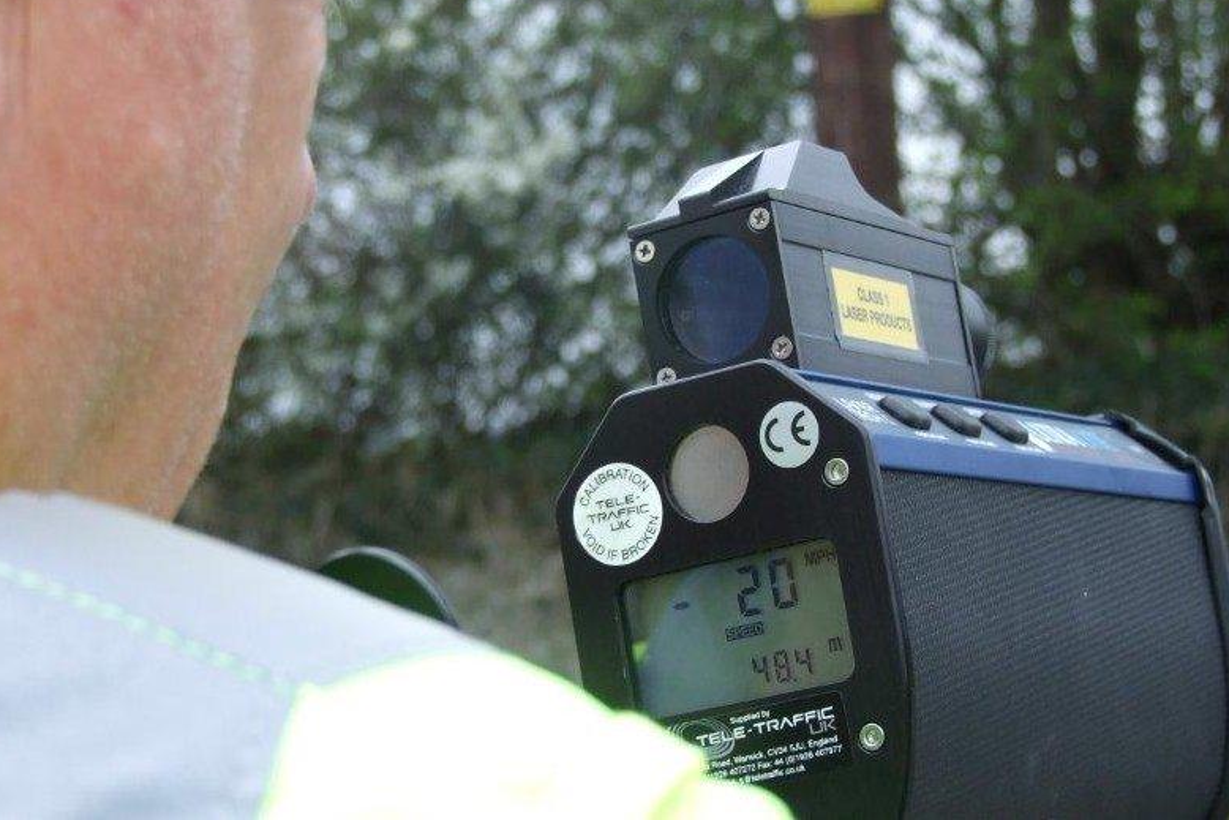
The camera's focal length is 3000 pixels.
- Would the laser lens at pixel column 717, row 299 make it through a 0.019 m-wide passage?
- Nope
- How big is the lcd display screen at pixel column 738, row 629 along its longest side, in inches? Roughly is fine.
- 2 in
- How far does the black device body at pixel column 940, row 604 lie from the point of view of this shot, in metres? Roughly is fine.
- 0.73 m
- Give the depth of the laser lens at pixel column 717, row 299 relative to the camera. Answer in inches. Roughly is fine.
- 31 in
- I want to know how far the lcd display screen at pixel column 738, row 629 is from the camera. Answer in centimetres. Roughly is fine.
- 75 cm
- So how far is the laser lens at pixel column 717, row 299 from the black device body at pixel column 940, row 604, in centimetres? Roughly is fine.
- 11 cm
